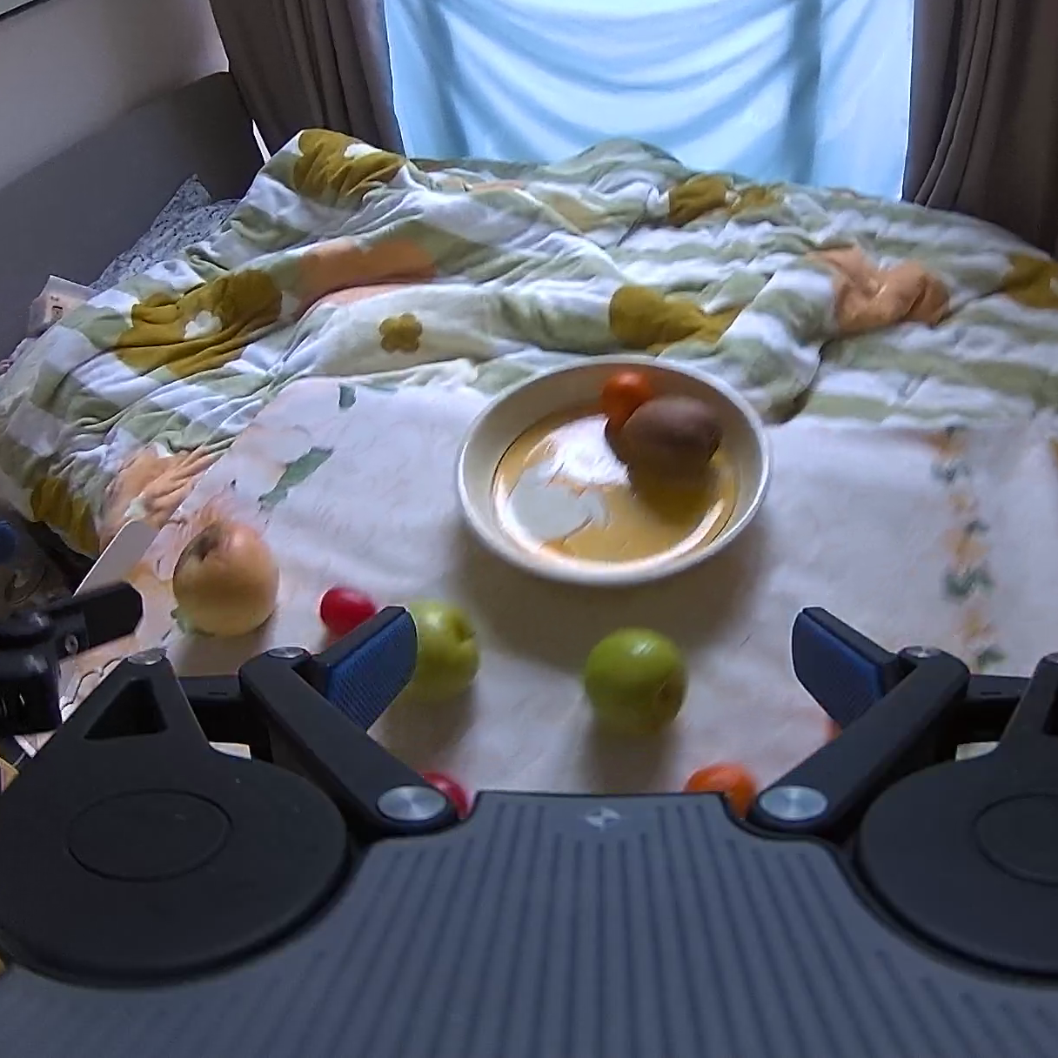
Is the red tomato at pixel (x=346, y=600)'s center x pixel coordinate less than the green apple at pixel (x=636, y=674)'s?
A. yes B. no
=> A.
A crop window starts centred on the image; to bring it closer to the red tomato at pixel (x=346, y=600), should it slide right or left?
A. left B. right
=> A.
